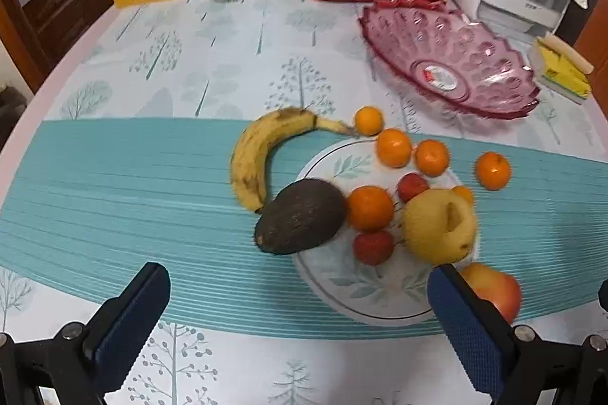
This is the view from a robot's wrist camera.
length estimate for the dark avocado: 7.9 cm.
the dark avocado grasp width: 5.5 cm.
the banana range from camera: 31.1 cm.
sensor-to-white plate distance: 25.3 cm.
